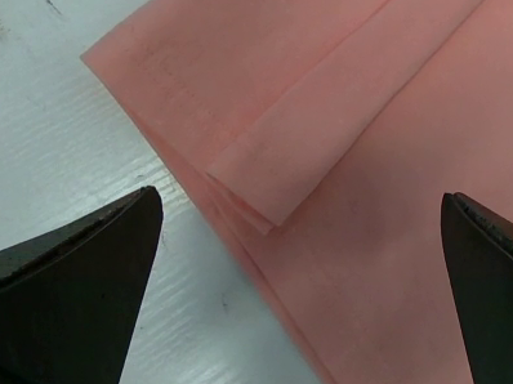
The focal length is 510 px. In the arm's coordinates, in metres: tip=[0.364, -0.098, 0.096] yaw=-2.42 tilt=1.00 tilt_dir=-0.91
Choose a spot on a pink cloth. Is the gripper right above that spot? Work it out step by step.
Pink cloth: at (485, 14)
Spot straight below the gripper: (288, 201)
Gap right in the picture ≈ 0.095 m
Gap up in the picture ≈ 0.093 m
Picture right, in the arm's axes = (cos(yaw), sin(yaw)) = (cos(-2.42), sin(-2.42)) = (-0.751, -0.661)
Picture up, in the arm's axes = (-sin(yaw), cos(yaw)) = (0.661, -0.751)
Move = gap right × picture right + gap up × picture up = 0.095 × (-0.751, -0.661) + 0.093 × (0.661, -0.751) = (-0.010, -0.133) m
Target = tip + move = (0.364, -0.098) + (-0.010, -0.133) = (0.354, -0.231) m
Length of the move = √((-0.010)² + (-0.133)²) = 0.133 m
Lined up (within 0.02 m)? 0.133 ≥ 0.02, so no
